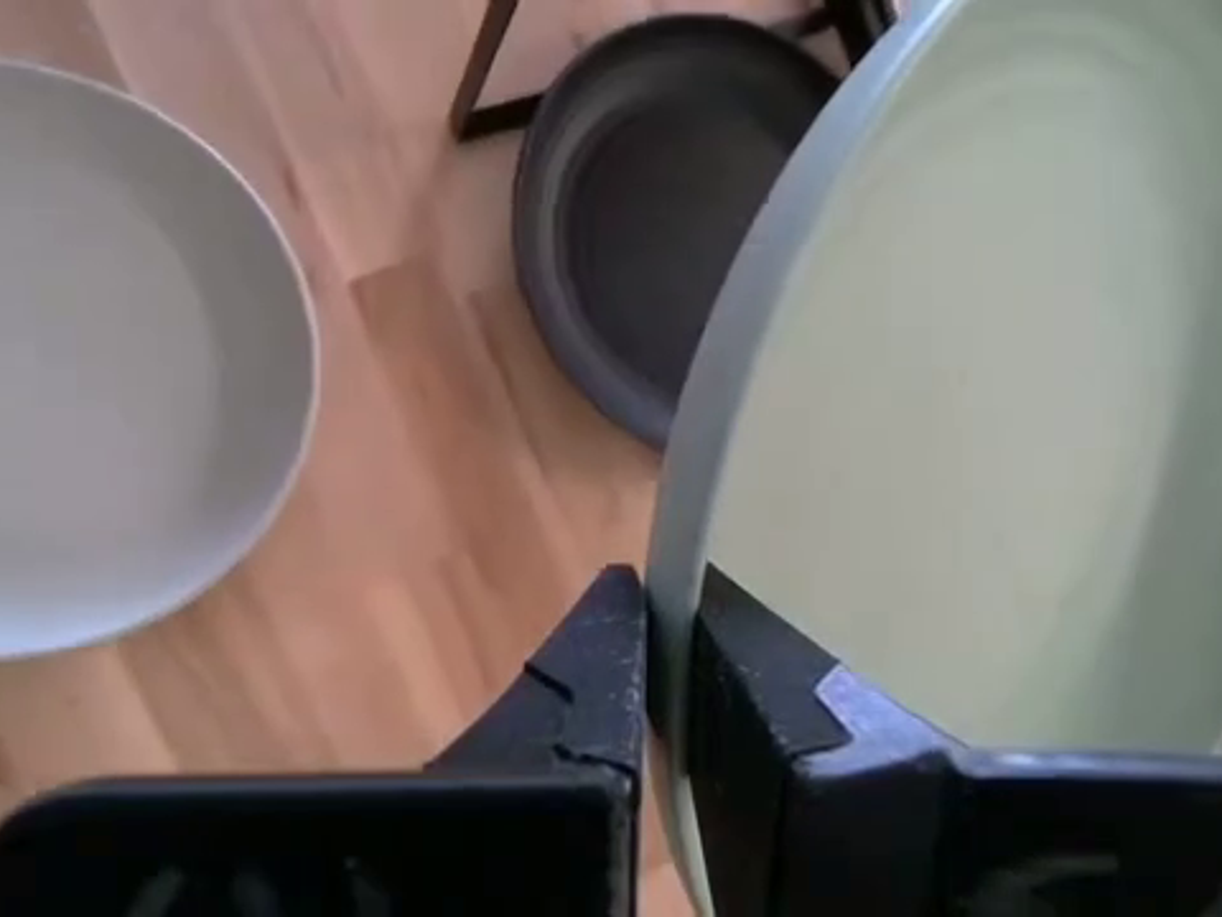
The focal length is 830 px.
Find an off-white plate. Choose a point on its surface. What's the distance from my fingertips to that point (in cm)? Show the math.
Where the fingertips would meet: pixel (660, 600), depth ~ 10.9 cm
Off-white plate: pixel (36, 334), depth ~ 29.3 cm
Ahead = object depth - fingertip depth = 29.3 - 10.9 = 18.4 cm
Right of the fingertips ~ -20.5 cm
Down from the fingertips ~ -6.3 cm
Distance = sqrt(ahead**2 + right**2 + down**2) = sqrt(18.4**2 + (-20.5)**2 + (-6.3)**2) = 28.3 cm
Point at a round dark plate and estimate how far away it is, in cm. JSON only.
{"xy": [675, 115], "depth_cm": 37.2}
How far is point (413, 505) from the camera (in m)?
0.340
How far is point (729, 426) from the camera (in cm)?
8.9
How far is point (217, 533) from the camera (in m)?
0.298
